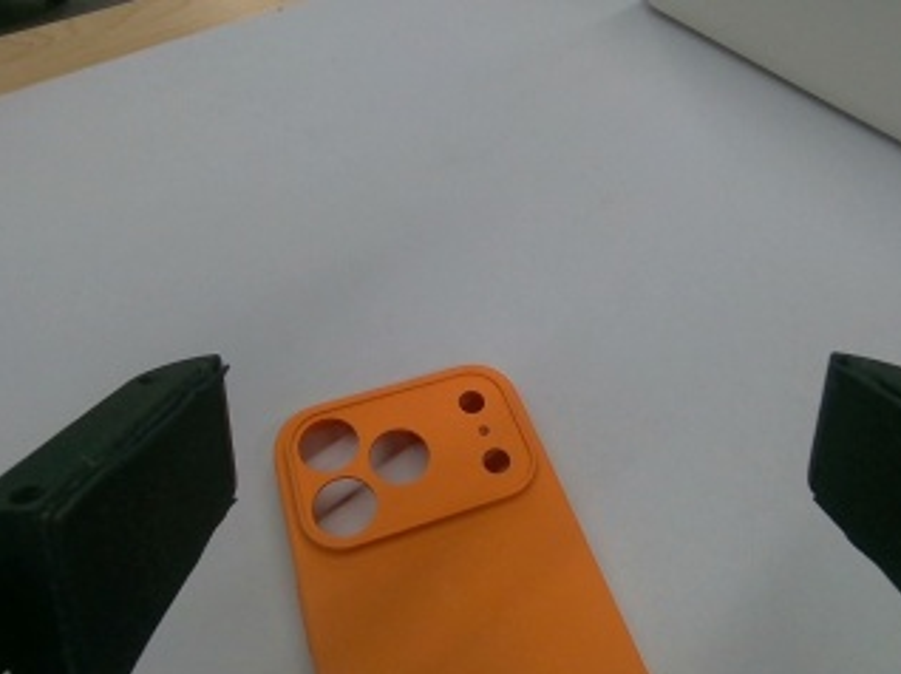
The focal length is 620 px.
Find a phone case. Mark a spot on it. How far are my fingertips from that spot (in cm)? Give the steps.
Where the fingertips would meet: pixel (509, 380), depth ~ 11.4 cm
Phone case: pixel (451, 564), depth ~ 15.9 cm
Ahead = object depth - fingertip depth = 15.9 - 11.4 = 4.5 cm
Right of the fingertips ~ -1.1 cm
Down from the fingertips ~ 5.1 cm
Distance = sqrt(ahead**2 + right**2 + down**2) = sqrt(4.5**2 + (-1.1)**2 + 5.1**2) = 6.9 cm
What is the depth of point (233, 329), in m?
0.213
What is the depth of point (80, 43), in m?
0.342
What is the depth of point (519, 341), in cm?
21.5
